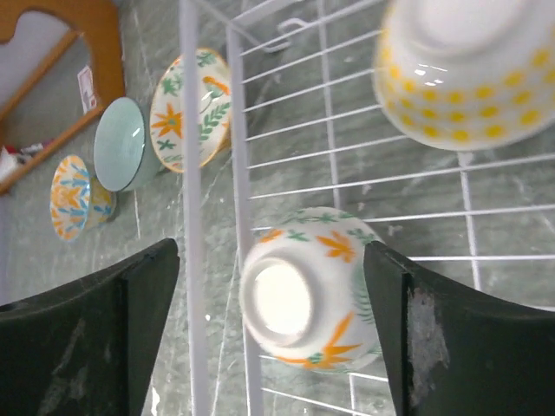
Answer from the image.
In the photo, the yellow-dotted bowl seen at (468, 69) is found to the right of the gripper.
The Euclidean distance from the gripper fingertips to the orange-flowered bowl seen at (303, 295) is 6 centimeters.
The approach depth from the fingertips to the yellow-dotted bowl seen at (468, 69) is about 7 centimeters.
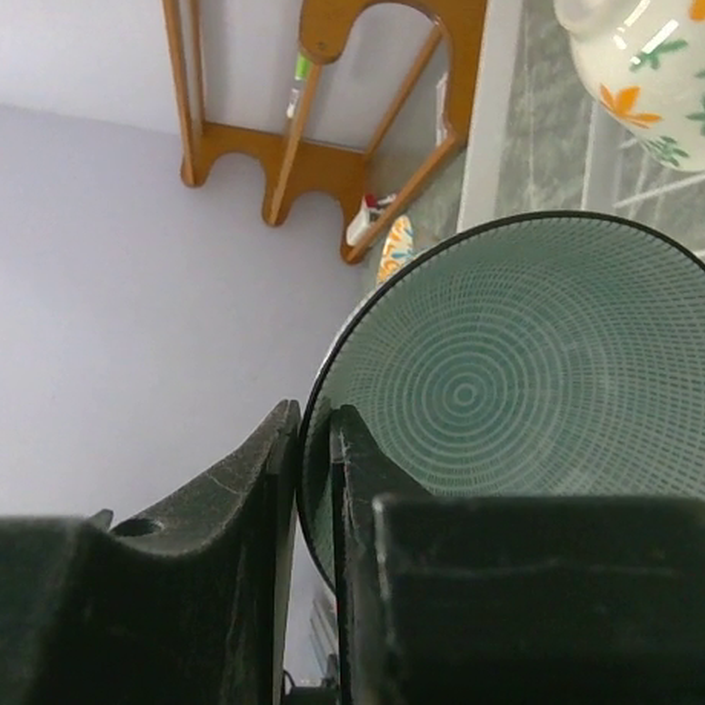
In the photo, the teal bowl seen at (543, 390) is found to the right of the gripper.
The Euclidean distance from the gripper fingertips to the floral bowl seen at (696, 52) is 14 centimeters.
